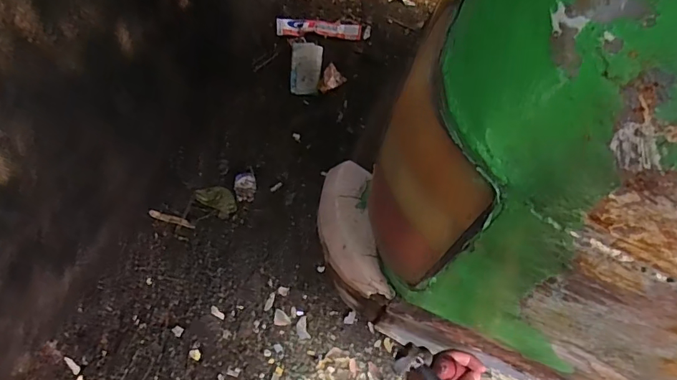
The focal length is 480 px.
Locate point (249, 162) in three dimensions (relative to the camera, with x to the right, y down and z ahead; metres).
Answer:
(-0.275, -0.086, 1.472)

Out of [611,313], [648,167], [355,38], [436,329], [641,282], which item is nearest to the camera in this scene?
[648,167]

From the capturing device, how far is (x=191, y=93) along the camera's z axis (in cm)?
143.1

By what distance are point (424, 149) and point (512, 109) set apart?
8.9cm

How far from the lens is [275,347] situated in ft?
4.117

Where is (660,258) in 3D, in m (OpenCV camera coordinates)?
(0.168, 0.036, 0.249)

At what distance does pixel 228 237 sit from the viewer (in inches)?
54.52

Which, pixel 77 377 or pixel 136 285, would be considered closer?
pixel 77 377

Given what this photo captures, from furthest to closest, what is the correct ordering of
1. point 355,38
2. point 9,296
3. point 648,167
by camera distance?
point 355,38 > point 9,296 > point 648,167

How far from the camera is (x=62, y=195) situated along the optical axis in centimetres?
109.5

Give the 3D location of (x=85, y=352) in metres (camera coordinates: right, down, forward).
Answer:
(-0.641, 0.413, 1.207)

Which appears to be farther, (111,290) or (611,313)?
(111,290)

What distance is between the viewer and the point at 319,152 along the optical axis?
1.525m

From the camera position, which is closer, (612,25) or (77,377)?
(612,25)

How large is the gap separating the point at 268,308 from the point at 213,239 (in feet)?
0.868

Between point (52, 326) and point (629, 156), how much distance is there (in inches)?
52.83

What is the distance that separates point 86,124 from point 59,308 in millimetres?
471

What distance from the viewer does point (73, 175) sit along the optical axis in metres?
1.111

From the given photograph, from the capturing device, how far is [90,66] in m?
1.028

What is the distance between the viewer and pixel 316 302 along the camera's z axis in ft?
4.350

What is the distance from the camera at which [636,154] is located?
0.207 metres

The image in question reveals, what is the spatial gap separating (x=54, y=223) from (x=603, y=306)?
1139 millimetres

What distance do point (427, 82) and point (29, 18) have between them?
0.845 meters
